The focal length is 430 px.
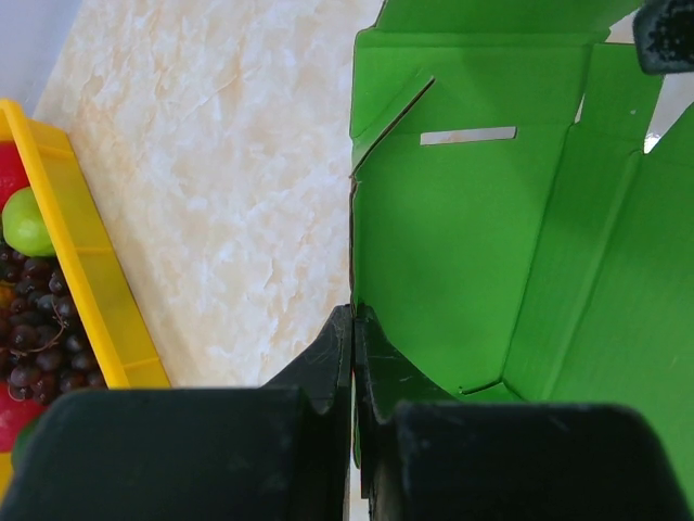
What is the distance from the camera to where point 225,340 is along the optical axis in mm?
375

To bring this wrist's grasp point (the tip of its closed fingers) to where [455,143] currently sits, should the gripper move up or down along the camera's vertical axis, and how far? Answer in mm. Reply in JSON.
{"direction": "up", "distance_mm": 56}

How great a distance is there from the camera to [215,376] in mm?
380

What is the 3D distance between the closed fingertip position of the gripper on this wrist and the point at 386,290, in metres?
0.015

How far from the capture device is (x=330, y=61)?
0.332 m

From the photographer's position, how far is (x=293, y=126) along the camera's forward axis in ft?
1.136

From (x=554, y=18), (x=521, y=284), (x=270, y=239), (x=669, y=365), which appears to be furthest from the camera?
(x=270, y=239)

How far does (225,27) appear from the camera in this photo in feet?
1.245

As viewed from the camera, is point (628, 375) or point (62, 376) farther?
point (62, 376)

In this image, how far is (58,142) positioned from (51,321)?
0.646 feet

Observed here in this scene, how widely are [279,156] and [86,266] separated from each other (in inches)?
8.28

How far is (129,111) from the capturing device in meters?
0.433

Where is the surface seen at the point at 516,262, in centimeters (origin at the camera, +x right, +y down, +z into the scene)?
(6.5, 0.0, 16.8)

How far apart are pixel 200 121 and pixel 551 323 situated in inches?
13.75

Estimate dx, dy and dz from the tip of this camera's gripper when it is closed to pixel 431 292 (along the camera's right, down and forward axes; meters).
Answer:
(0.029, -0.007, 0.011)

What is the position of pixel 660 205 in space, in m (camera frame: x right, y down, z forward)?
(0.095, -0.017, 0.129)

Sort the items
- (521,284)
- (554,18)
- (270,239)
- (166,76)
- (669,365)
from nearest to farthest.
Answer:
(554,18)
(669,365)
(521,284)
(270,239)
(166,76)

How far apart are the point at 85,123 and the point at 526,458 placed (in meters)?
0.559

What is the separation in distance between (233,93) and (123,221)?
7.14 inches

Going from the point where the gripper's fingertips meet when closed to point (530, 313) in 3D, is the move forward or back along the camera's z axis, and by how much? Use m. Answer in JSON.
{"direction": "forward", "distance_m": 0.028}

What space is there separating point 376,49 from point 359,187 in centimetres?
3.9

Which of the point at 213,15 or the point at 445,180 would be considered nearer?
the point at 445,180

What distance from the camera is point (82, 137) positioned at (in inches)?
18.37

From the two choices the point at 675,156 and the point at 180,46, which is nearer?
the point at 675,156

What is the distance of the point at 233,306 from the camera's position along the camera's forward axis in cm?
37.1

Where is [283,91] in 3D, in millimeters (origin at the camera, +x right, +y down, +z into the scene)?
(-57, -141, 351)

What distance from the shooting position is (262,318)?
0.357 metres
